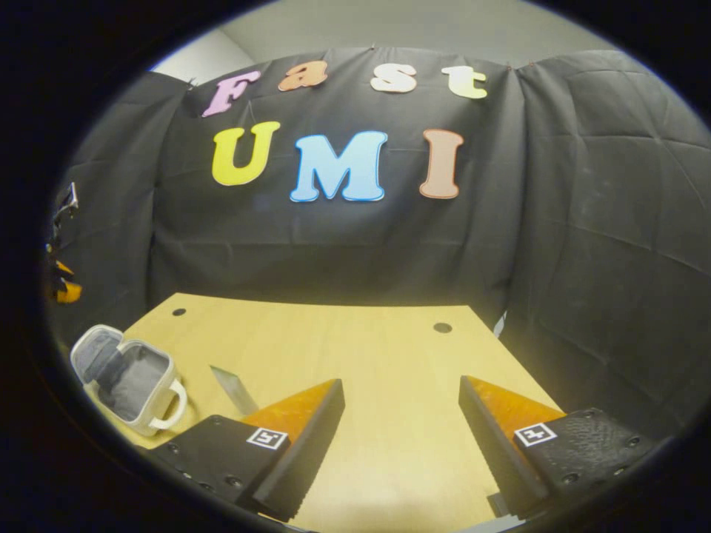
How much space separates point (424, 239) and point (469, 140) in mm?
612

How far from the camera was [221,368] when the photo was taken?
420 mm

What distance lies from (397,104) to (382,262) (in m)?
0.855

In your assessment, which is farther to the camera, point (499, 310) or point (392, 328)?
point (499, 310)

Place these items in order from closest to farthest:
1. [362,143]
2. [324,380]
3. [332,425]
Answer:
[332,425]
[324,380]
[362,143]

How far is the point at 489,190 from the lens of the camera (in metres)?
0.903

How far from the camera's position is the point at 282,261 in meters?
0.951

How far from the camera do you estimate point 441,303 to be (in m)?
0.988

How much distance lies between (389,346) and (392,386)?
0.474 feet

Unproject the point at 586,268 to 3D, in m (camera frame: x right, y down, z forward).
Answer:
(0.864, 0.000, 0.584)

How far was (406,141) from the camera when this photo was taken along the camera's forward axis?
884mm

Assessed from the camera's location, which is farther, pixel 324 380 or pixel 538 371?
pixel 538 371

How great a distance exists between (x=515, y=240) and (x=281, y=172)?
111.6cm

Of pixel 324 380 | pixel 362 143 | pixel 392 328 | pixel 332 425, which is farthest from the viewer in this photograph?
pixel 362 143

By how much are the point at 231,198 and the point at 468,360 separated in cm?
110.1

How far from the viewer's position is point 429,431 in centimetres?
28.2

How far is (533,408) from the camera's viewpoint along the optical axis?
0.248 feet

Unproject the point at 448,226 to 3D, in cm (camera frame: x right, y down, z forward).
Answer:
(39.0, -19.5, 94.2)

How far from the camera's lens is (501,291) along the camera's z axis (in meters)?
0.994

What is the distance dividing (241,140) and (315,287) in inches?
34.44

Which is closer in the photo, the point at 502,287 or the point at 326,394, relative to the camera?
the point at 326,394

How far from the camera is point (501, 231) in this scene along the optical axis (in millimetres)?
928

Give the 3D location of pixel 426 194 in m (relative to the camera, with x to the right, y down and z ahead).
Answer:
(0.283, -0.341, 0.904)
